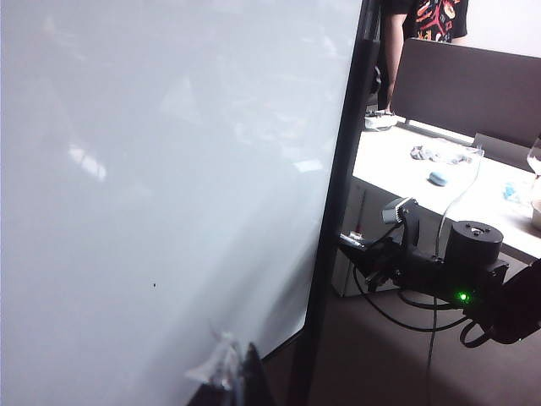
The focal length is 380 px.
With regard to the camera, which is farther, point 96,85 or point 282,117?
point 282,117

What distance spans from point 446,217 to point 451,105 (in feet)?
2.662

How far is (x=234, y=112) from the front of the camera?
0.378 metres

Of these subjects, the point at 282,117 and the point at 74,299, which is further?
the point at 282,117

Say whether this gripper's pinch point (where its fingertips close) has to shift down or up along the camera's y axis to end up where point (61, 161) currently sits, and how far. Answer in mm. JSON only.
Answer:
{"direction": "up", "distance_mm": 69}

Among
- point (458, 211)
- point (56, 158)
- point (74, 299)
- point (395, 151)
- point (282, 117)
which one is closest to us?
point (56, 158)

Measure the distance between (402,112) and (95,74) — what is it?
1.716 m

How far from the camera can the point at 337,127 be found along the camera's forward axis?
523 millimetres

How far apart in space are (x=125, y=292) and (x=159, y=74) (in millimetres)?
201

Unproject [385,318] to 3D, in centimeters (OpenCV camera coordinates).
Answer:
(48.6, 51.9, 174.5)

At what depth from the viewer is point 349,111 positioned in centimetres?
51.5

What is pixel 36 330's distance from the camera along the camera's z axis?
1.022ft

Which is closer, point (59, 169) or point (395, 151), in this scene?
point (59, 169)

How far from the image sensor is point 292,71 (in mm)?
416

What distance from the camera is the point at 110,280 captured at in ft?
1.136

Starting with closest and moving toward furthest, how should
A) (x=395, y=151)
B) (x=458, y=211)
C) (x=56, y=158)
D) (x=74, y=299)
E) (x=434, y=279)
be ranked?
(x=56, y=158) < (x=74, y=299) < (x=434, y=279) < (x=458, y=211) < (x=395, y=151)

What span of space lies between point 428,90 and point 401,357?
3.697 ft

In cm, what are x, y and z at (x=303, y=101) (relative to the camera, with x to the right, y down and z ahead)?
(3.1, -12.0, 45.0)

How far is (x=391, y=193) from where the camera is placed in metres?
1.106

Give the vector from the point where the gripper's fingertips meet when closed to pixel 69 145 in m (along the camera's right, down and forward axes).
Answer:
(-0.140, -0.080, 0.181)

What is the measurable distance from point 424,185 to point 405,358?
2.570ft

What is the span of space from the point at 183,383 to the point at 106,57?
0.393 meters

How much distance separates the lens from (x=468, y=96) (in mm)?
1537

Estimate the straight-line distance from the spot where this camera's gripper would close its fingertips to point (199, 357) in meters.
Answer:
0.434

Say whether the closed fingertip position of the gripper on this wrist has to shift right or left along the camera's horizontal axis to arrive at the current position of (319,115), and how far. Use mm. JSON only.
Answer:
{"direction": "right", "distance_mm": 61}

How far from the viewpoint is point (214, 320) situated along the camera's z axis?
48.3 centimetres

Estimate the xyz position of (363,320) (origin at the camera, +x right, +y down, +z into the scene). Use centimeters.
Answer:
(38.3, 52.1, 172.6)
